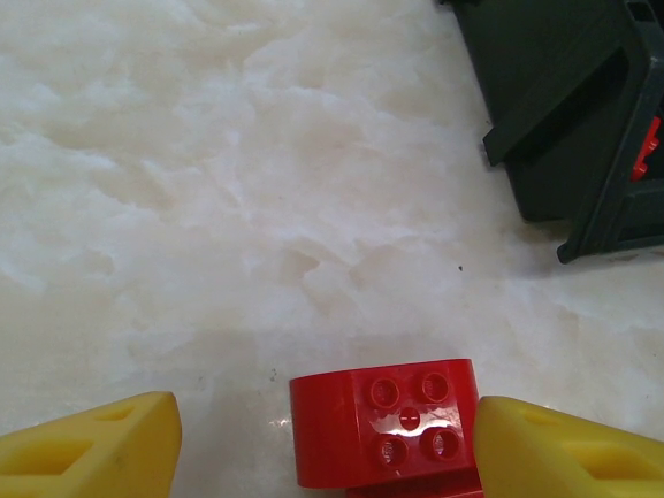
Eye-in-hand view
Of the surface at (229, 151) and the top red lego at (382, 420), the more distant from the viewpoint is the surface at (229, 151).
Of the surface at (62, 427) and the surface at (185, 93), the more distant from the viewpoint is the surface at (185, 93).
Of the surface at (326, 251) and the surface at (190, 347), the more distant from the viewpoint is the surface at (326, 251).
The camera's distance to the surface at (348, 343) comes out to 0.156 meters.
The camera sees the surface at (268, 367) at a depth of 0.147 meters.
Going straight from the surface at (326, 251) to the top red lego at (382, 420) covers 0.063 meters.
